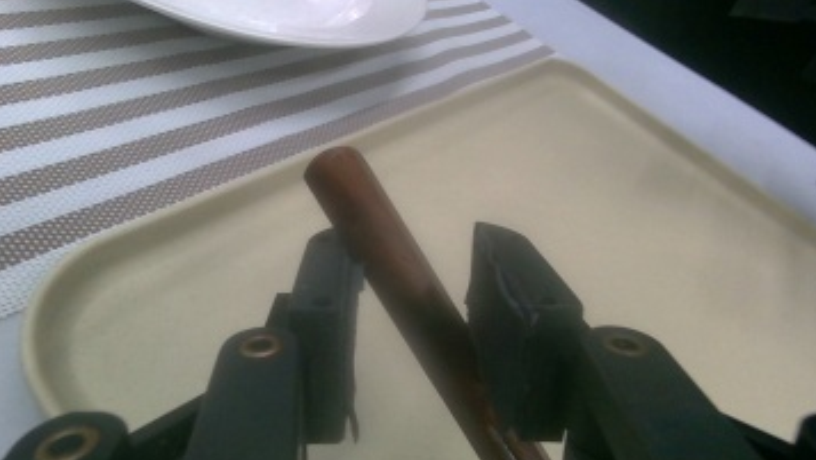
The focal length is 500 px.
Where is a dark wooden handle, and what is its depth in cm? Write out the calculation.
Pixel: (350, 195)
Opposite edges: (413, 350), (462, 320)
Size in the image = √((462 - 413)² + (350 - 320)²) = 57 px
Physical size ≈ 1.1 cm
Distance from the camera = focal length · physical size / size in the image = 500 · 1.1 / 57 = 9.6 cm
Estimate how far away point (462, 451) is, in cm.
14.8
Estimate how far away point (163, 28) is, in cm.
23.8
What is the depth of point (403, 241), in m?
0.090
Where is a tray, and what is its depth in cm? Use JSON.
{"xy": [693, 264], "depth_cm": 25.8}
